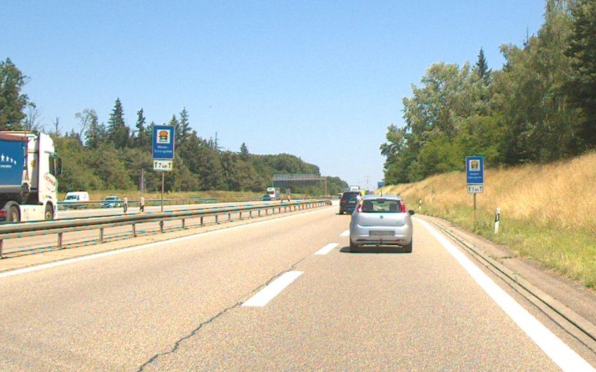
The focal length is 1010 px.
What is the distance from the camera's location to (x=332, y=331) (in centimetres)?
1135

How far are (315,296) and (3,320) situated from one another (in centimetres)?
456

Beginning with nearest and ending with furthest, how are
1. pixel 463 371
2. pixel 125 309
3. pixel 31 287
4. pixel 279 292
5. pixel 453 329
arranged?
pixel 463 371
pixel 453 329
pixel 125 309
pixel 279 292
pixel 31 287

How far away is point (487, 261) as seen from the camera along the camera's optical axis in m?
22.5

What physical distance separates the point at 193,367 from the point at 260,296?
5.89m

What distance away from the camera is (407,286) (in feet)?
54.3

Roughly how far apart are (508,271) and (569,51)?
5579 centimetres

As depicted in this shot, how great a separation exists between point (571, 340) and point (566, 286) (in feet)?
18.9

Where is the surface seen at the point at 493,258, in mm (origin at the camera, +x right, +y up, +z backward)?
(4654, -1645, -23908)

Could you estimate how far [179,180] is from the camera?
130 feet

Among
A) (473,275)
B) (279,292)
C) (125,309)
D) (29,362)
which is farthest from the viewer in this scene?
(473,275)

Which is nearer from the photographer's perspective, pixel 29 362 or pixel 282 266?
pixel 29 362

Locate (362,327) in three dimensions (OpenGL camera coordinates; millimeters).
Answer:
(731, -1539, -11557)

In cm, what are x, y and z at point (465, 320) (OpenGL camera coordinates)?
(203, -157, -1217)

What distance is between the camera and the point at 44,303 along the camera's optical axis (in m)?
14.7

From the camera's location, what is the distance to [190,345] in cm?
1045

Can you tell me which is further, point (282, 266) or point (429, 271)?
point (282, 266)

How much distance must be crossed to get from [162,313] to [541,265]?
33.7ft

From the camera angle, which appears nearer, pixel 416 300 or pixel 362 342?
pixel 362 342

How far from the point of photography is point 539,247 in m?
23.9

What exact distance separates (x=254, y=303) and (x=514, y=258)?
35.2 feet

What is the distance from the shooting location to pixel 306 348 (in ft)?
33.4

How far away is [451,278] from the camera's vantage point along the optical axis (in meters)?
18.3
